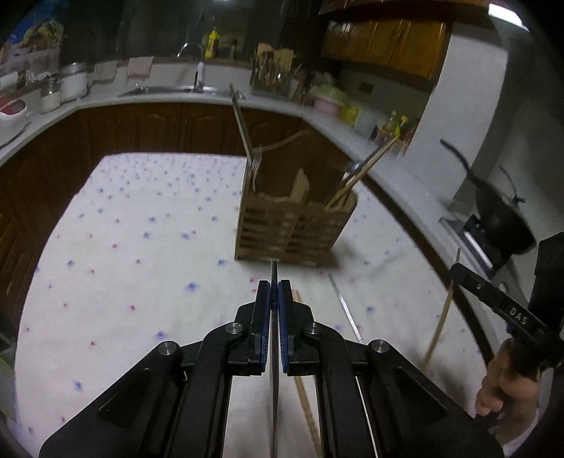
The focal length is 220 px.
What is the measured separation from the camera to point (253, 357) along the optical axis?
2.69 inches

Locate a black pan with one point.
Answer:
(501, 222)

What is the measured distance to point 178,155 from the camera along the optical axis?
0.521 meters

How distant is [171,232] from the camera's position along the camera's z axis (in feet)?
1.066

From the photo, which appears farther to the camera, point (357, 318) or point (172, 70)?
point (172, 70)

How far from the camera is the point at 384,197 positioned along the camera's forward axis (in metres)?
0.632

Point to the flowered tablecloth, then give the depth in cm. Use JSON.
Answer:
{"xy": [141, 264], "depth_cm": 26.6}

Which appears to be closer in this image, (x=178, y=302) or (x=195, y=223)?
(x=178, y=302)

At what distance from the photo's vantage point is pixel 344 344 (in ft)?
0.227

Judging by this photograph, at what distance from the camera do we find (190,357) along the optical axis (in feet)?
0.223

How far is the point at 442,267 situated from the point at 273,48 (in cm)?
166.2

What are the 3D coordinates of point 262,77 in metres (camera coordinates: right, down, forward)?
(-0.066, -1.095, 1.264)

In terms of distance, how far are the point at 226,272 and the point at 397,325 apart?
285 mm

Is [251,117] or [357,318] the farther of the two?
[251,117]

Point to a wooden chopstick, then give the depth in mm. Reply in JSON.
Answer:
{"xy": [304, 398], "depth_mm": 189}

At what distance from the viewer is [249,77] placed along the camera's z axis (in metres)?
1.384

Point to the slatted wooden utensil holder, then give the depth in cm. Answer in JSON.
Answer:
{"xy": [293, 229], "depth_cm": 29.0}

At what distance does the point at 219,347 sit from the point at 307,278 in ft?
0.884

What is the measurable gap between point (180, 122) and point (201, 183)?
2.918 feet

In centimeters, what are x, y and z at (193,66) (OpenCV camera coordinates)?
(-59.2, -125.0, 122.0)

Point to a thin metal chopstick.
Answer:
(274,388)

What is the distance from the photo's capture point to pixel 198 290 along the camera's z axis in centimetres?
26.6
